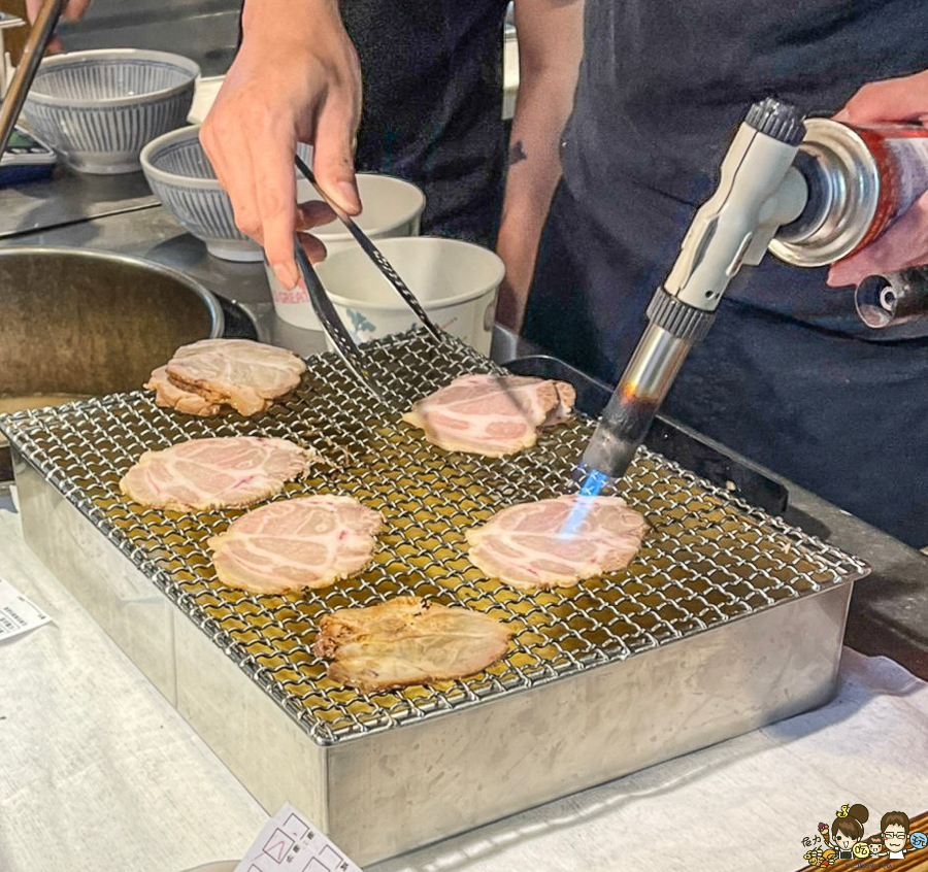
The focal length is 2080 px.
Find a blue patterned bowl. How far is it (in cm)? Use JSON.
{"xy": [109, 104], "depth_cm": 165.3}
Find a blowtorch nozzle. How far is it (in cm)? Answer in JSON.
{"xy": [704, 274], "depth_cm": 95.3}
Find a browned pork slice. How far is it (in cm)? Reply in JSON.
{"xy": [214, 473], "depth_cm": 115.4}
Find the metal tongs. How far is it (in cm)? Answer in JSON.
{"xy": [327, 305], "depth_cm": 129.9}
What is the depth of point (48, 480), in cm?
114.7
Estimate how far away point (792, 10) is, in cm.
126.9
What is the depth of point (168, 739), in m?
1.074
